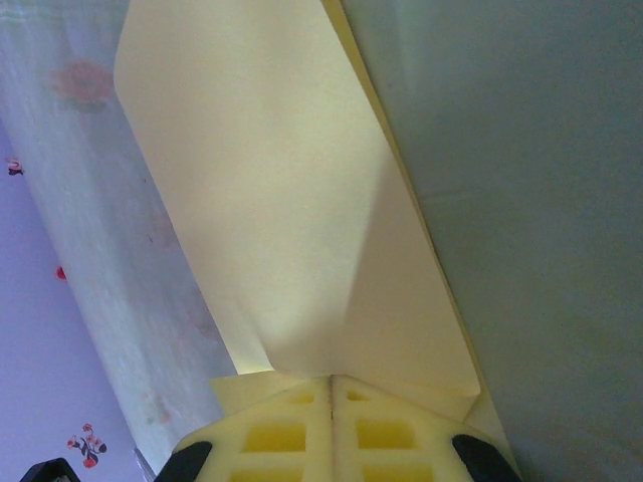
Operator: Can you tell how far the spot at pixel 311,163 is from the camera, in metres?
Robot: I'd say 0.076m.
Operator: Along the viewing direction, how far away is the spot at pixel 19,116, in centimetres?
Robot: I'd say 36.9cm.
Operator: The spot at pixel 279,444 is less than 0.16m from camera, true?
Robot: yes
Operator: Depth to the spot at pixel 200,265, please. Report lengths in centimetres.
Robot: 13.9cm or so.
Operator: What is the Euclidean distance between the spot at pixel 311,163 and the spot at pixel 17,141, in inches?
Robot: 20.5in or so.
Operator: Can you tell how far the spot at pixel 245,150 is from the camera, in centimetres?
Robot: I'd say 9.3cm.
